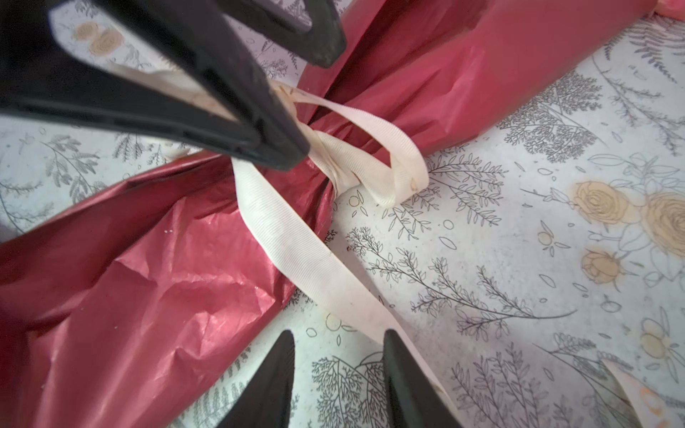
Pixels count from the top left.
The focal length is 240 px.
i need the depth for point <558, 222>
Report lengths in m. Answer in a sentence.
Its depth is about 0.148 m.

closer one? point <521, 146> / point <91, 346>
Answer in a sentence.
The closer one is point <91, 346>.

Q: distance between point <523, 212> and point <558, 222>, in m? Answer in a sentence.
It's about 0.020 m.

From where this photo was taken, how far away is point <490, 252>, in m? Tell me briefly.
0.145 m from the camera.

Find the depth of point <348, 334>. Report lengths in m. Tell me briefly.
0.137 m from the camera.

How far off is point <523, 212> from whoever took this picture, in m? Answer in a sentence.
I'd estimate 0.152 m.

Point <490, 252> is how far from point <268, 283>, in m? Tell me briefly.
~0.130 m

